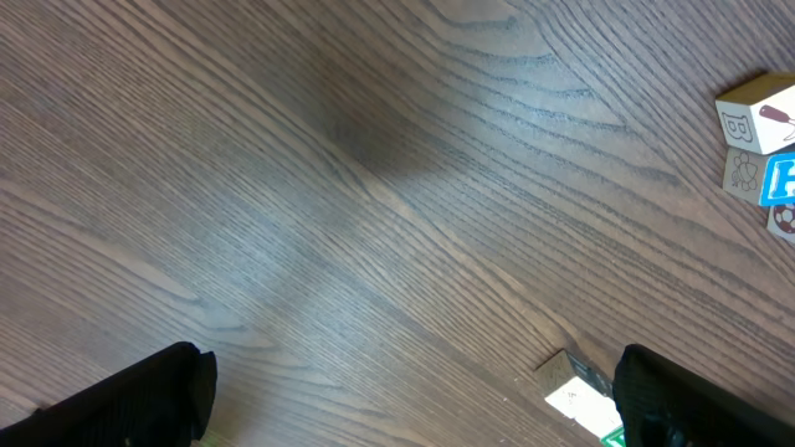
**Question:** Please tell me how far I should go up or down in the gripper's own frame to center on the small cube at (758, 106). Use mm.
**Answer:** up by 36 millimetres

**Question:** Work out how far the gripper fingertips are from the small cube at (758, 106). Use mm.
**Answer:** about 236 millimetres

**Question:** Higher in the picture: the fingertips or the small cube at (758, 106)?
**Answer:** the small cube at (758, 106)

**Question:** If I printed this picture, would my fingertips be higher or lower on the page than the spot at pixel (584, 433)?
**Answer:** higher

